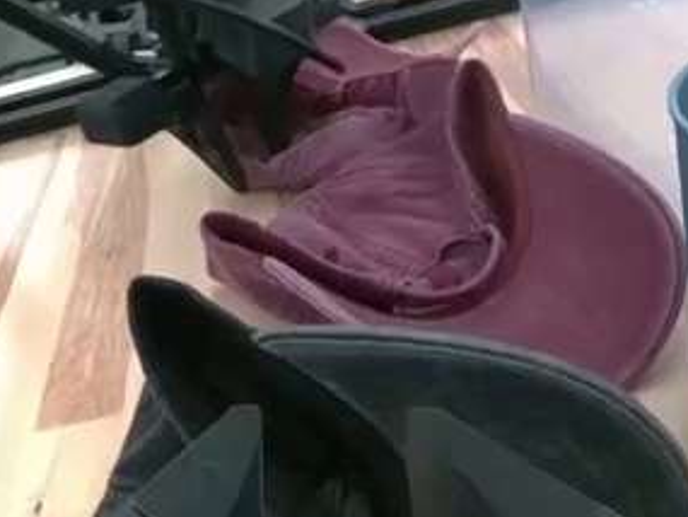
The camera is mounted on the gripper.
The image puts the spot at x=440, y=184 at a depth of 17.4 inches.
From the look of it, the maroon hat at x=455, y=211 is 16.7 inches from the camera.
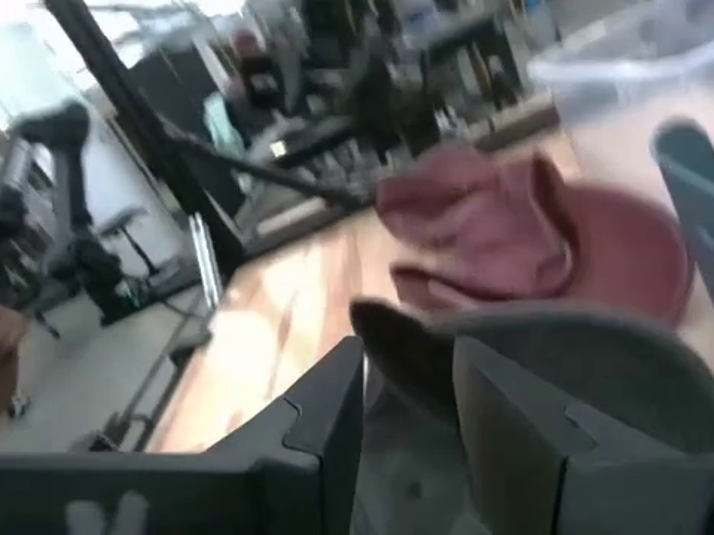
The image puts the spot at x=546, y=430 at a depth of 2.5 inches.
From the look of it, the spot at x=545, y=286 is 14.9 inches from the camera.
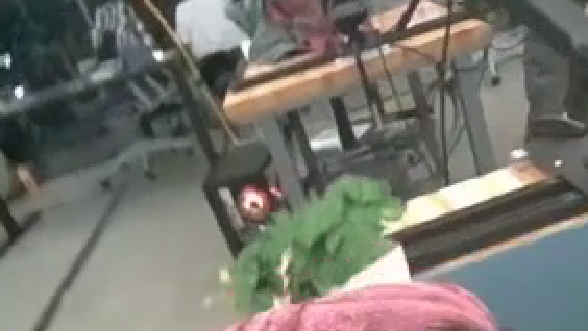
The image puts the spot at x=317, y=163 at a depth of 126.5 inches.
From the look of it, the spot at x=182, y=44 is 174.0 inches from the camera.
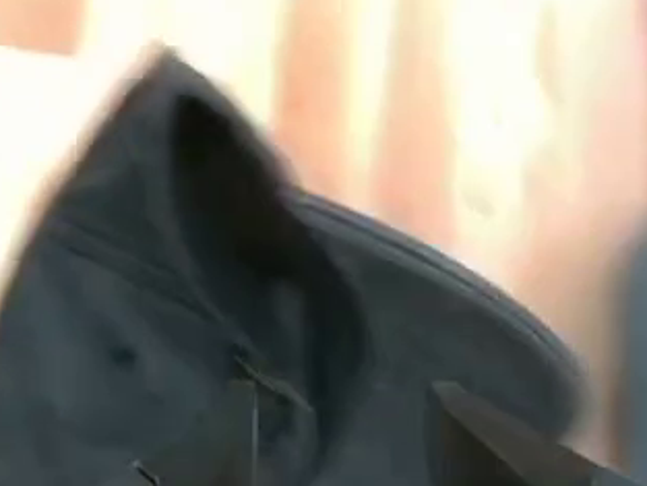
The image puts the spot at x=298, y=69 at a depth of 12.2 inches.
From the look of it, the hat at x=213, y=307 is 8.6 inches from the camera.
